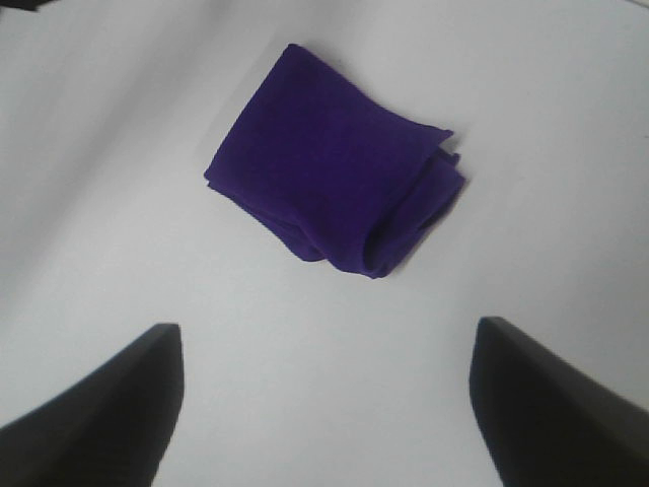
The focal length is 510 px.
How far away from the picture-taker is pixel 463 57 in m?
0.388

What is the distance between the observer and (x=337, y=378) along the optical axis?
39.2cm

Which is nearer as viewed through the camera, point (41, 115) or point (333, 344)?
point (333, 344)

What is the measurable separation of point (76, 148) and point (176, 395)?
420 millimetres

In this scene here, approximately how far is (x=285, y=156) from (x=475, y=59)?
6.36 inches

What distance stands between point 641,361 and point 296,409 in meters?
0.247

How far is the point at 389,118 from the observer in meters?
0.389

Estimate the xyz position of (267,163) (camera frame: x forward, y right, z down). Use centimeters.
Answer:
(40.1, -4.5, -4.9)

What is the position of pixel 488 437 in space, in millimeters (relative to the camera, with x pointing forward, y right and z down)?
(112, 36, 46)

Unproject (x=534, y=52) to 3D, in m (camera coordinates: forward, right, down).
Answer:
(0.377, 0.155, -0.128)

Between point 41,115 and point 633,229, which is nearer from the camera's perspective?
point 633,229

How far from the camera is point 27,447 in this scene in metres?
0.070

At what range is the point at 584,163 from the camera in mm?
364

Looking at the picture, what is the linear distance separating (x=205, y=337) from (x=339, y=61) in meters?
0.251

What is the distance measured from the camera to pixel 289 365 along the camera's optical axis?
40.2 centimetres

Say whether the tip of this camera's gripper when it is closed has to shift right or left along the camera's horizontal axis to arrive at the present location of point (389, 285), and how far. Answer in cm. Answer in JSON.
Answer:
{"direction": "right", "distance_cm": 5.0}

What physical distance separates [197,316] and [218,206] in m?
0.093

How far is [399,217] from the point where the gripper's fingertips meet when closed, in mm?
263

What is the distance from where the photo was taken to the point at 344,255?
1.274 ft

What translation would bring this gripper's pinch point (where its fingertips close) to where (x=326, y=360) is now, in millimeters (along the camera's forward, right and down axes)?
(275, 1, 73)

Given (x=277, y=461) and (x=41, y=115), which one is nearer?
(x=277, y=461)

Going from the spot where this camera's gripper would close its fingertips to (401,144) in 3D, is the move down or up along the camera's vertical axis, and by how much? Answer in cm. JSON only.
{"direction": "up", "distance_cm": 9.3}

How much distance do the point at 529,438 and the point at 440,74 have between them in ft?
1.113

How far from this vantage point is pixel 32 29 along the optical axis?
493 mm

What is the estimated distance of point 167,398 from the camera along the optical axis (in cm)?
11.0
